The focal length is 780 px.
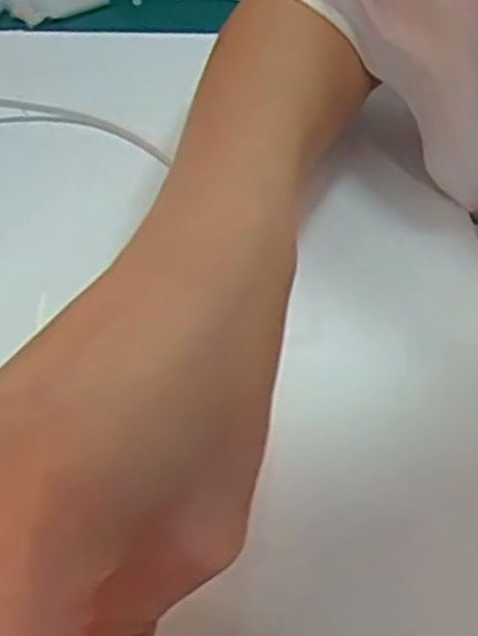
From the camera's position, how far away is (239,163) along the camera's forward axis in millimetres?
197

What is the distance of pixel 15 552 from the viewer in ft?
0.41

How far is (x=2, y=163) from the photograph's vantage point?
0.34 m

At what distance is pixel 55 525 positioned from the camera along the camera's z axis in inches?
5.01

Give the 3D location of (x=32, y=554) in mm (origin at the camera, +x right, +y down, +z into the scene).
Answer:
(-32, 36, 125)

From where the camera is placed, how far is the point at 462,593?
0.747 feet

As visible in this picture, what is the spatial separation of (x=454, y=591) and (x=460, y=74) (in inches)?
6.69

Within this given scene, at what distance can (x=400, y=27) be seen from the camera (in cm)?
27.5

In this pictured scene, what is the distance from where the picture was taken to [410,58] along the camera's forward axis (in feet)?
0.92

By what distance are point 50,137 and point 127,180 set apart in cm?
4.8

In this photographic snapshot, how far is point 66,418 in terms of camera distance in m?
0.14

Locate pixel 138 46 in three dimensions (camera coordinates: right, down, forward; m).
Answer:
(-0.052, -0.144, 0.411)

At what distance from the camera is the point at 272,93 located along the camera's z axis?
0.24 m

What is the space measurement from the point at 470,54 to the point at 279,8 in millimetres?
76

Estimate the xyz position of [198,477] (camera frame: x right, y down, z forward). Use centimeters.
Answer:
(-0.7, 3.0, 14.9)
